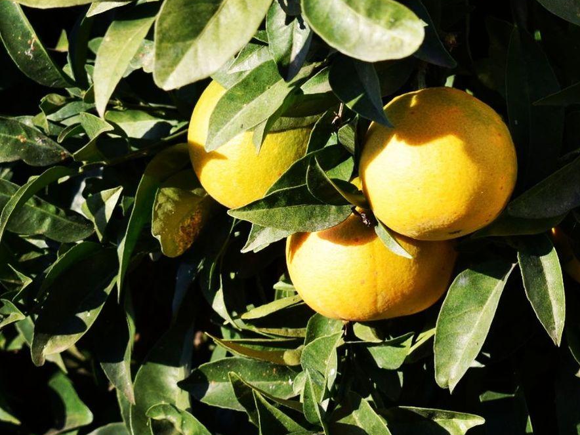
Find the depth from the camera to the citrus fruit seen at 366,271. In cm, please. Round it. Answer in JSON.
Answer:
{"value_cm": 55}
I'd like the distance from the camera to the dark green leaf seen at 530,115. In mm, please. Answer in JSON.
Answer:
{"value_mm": 554}
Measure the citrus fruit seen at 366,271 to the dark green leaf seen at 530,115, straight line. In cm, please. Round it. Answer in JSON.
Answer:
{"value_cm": 10}
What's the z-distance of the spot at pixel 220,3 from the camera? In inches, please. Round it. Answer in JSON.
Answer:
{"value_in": 18}
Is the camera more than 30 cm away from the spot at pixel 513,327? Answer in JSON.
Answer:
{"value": true}
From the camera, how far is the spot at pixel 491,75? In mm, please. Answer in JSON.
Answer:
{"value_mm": 599}
